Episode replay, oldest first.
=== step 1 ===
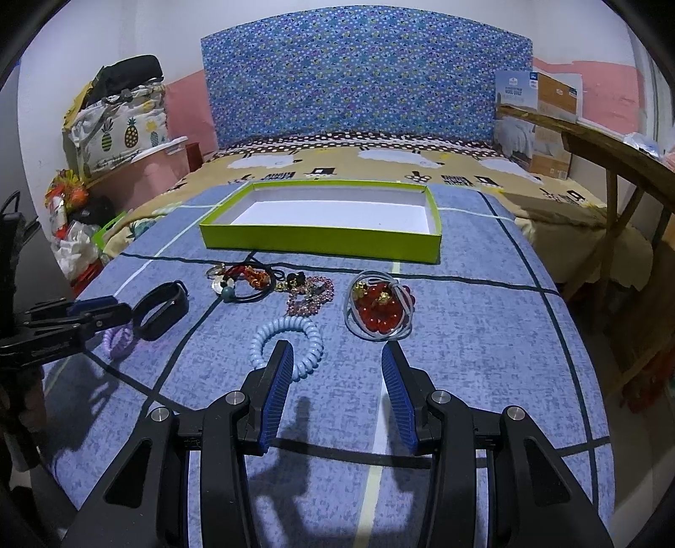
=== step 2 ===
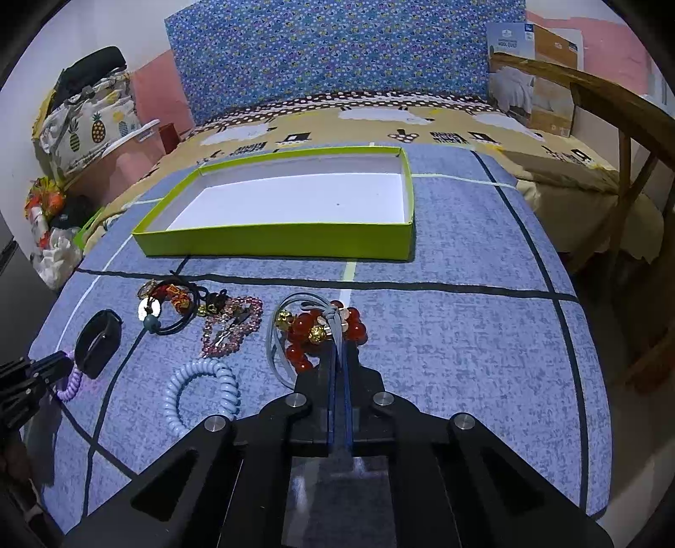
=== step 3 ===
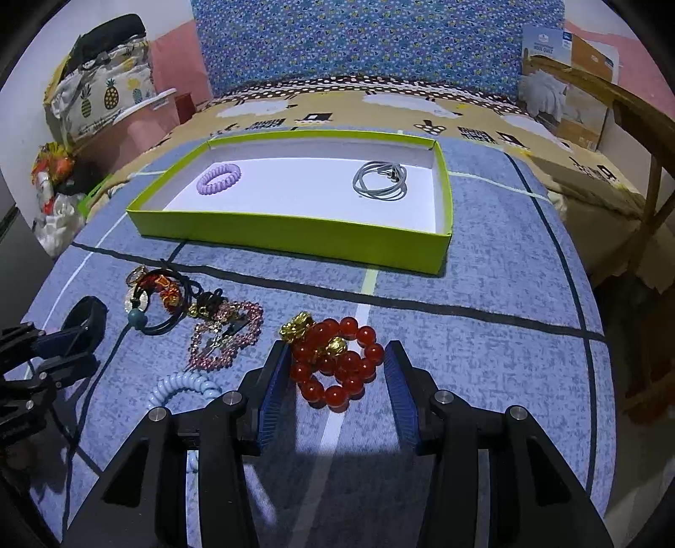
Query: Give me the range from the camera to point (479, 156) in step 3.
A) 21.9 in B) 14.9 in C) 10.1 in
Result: C
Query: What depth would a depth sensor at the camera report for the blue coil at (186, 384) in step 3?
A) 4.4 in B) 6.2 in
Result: A
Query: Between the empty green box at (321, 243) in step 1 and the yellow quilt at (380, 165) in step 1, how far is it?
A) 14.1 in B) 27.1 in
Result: B
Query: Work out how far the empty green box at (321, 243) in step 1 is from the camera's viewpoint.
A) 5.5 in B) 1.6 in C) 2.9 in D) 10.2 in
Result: D
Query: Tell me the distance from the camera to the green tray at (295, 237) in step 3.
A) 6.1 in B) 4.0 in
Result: A
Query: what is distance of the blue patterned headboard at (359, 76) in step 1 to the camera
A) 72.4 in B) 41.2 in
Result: B
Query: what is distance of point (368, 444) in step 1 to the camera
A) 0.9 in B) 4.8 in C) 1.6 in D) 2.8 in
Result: B
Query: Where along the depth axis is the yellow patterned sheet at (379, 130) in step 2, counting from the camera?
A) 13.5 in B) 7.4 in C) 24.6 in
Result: C
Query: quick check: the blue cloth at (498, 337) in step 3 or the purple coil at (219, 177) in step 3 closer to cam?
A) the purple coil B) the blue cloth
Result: B
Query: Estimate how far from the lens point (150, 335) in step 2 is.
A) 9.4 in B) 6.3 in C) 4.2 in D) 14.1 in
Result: B
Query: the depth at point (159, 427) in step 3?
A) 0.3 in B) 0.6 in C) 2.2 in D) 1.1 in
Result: C
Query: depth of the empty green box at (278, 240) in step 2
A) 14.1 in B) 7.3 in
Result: B
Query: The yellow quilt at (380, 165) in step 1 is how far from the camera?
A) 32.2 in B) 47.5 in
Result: A
